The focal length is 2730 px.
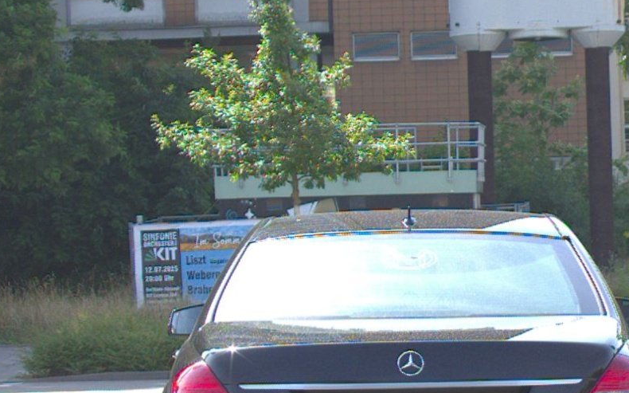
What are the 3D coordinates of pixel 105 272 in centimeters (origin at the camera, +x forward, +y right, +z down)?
(5741, -436, 157)

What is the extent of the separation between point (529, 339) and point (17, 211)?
1993 inches

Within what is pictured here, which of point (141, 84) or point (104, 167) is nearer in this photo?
point (104, 167)

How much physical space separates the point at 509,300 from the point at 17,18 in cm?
4192

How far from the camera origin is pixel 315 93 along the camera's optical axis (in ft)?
127

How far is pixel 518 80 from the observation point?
211ft

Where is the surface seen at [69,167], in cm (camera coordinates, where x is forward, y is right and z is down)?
(5121, -455, -54)

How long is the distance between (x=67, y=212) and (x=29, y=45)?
737cm

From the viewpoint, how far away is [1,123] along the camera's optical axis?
58.7 metres

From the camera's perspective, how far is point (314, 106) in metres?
38.5

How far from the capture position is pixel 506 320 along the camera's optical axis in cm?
910

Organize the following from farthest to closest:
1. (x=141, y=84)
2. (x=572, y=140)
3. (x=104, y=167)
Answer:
(x=572, y=140) → (x=141, y=84) → (x=104, y=167)

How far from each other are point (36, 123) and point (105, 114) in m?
1.28

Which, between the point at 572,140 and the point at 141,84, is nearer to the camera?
the point at 141,84

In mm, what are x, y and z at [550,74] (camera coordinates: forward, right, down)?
(64023, 5555, -2844)

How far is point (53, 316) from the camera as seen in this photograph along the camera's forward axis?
1888 inches

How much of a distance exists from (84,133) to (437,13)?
2741 centimetres

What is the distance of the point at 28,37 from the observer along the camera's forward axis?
5014 centimetres

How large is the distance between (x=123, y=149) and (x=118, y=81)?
51.5 inches

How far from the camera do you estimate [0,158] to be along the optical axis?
5060 centimetres

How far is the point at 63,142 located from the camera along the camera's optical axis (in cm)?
5088

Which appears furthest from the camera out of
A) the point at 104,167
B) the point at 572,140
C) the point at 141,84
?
the point at 572,140
